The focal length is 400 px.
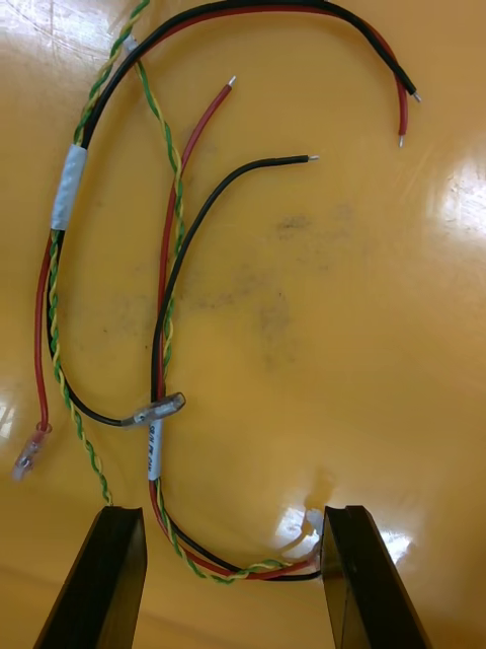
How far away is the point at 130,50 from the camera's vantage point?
0.104m

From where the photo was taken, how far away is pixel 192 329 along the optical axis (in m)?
0.124

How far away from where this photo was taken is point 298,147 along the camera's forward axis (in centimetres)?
11.1

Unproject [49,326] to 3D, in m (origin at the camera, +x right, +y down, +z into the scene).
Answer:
(-0.057, 0.001, 0.122)

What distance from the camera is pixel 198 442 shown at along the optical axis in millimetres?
133

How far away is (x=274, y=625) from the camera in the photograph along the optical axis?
15.1 cm

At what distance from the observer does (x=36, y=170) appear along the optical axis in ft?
0.371

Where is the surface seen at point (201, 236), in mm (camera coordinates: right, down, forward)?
(-9, -26, 117)

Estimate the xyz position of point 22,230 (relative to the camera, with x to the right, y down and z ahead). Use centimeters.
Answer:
(-6.3, -2.8, 11.7)

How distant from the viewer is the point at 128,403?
130 mm

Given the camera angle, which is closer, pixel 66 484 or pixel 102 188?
pixel 102 188

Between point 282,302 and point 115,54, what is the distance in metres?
0.081

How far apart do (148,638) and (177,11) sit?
0.669 ft

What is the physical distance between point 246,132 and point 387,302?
64 millimetres

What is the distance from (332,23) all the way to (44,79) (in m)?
0.079

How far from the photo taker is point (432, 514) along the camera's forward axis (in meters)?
0.138

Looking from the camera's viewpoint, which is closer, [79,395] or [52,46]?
[52,46]

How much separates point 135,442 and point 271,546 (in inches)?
2.45

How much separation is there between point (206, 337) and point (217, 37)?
0.082 m

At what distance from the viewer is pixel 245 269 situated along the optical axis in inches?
4.70
